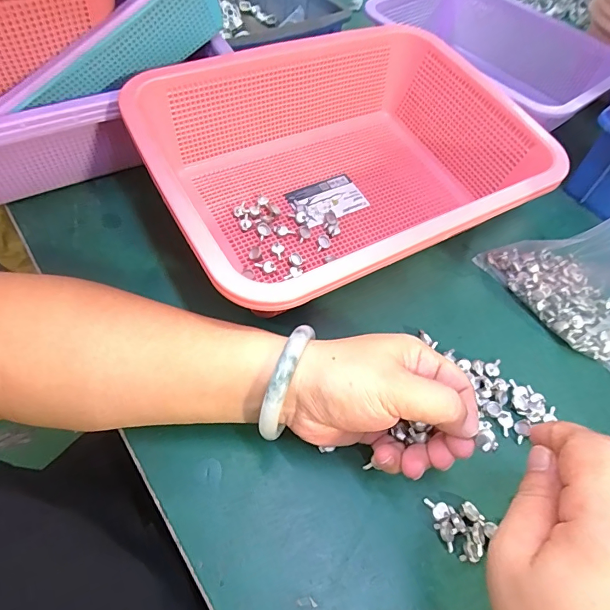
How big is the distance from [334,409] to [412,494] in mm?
99

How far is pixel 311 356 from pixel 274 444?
0.083 meters

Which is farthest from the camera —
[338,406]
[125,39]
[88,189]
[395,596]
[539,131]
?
[88,189]

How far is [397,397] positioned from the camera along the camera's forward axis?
208 millimetres

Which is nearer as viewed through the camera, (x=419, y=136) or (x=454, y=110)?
(x=454, y=110)

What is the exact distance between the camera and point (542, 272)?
1.178 ft

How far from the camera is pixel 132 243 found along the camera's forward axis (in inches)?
14.07

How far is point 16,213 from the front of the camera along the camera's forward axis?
366 mm

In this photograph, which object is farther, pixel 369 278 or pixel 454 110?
pixel 454 110

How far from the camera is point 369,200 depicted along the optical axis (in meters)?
0.397

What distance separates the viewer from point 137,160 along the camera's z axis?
0.392 meters

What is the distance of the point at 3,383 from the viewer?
0.233 meters

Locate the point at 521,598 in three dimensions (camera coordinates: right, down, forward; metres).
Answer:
(0.085, 0.116, 0.167)

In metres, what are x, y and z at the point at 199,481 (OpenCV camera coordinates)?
(-0.065, 0.108, 0.260)

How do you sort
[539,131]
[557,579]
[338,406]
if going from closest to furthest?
[557,579] < [338,406] < [539,131]

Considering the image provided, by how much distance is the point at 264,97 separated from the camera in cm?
37.8

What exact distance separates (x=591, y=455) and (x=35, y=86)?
39.8 cm

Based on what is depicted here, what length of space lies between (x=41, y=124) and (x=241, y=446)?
0.267 metres

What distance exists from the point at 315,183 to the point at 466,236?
149 millimetres

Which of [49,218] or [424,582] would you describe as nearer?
[424,582]

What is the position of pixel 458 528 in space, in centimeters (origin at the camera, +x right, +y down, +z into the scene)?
(9.1, 13.4, 25.3)

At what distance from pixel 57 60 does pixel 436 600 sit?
0.420 metres

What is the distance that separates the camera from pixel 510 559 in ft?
0.578
